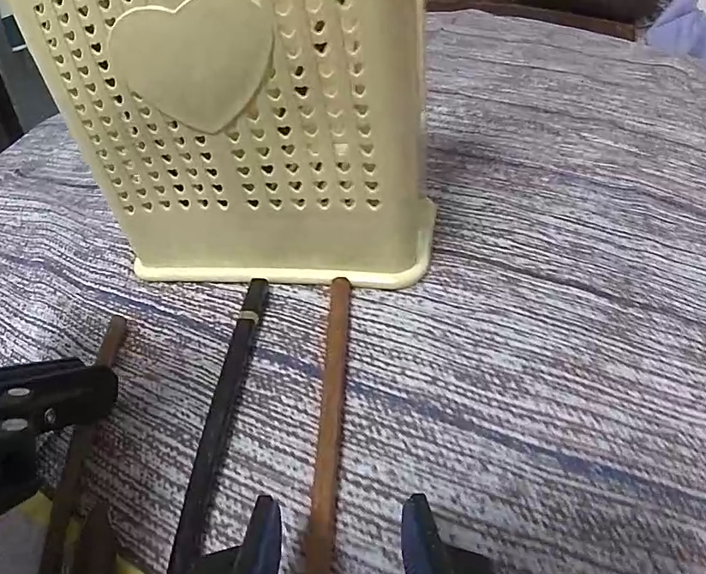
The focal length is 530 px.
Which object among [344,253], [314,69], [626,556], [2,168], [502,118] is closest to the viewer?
[626,556]

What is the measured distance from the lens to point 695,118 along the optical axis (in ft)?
0.992

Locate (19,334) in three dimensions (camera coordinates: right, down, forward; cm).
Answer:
(-16.0, 1.7, 21.7)

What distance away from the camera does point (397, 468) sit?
14.6 centimetres

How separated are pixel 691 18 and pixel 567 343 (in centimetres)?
59.5

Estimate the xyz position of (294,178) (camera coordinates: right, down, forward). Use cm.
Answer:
(-2.0, -3.8, 17.9)

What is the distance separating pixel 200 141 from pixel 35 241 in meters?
0.165

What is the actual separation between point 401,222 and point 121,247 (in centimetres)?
14.7

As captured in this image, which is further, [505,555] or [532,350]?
[532,350]

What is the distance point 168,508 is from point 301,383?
0.060m

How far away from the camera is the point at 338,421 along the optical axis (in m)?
0.158

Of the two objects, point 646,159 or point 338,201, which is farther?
point 646,159

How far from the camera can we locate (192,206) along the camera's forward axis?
198mm

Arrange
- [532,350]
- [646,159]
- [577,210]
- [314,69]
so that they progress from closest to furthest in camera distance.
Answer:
[314,69] → [532,350] → [577,210] → [646,159]

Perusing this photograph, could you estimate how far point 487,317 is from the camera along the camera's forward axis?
0.606 feet

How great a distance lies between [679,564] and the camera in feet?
0.358

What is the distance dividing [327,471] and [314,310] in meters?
0.069

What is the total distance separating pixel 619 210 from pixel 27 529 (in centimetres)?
28.0

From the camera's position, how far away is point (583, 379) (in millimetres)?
160

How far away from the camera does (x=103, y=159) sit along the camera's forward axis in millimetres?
187

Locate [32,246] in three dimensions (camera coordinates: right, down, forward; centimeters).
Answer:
(-18.7, -3.1, 26.9)

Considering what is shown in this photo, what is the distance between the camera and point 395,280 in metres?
0.201
